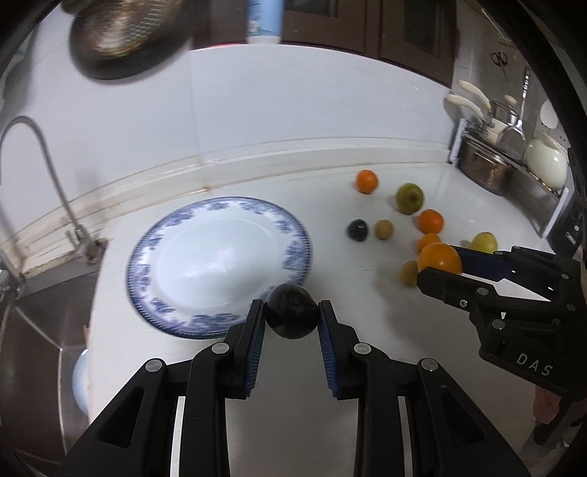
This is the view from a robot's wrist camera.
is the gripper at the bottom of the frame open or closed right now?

mostly closed, around an object

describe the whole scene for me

A kitchen counter with a large blue-and-white plate in the middle and a loose group of orange, green, yellowish and dark round items to the right. A black gripper at the bottom holds a dark round item by the plate's edge, and a second black gripper reaches in from the right near an orange one. There's a metal sink and faucet on the left, with pots and utensils at the back right.

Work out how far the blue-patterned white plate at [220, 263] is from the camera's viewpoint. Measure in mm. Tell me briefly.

About 241 millimeters from the camera.

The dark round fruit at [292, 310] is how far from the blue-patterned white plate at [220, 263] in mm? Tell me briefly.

The distance is about 158 millimeters.

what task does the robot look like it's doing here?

moving fruit, probably onto the plate

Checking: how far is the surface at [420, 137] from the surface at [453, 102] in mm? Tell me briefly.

It's about 163 millimeters.

